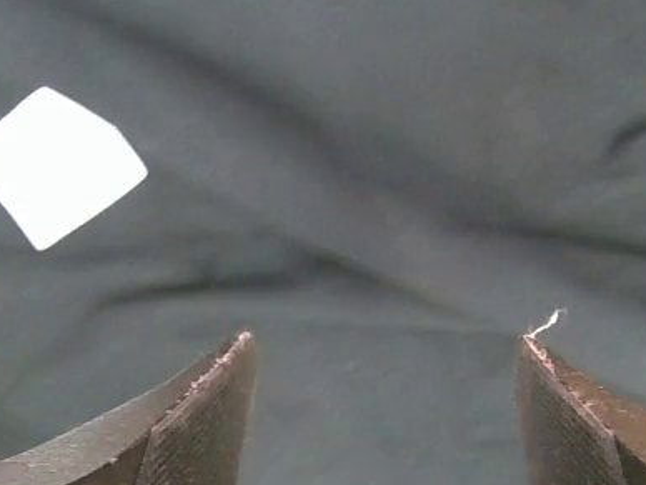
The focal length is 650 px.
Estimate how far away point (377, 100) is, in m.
0.25
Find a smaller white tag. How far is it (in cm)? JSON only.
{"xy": [52, 160], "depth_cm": 25.3}
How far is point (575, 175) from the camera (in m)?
0.26
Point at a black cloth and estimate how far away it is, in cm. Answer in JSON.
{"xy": [433, 110], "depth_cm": 25.3}
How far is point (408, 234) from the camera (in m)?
0.26
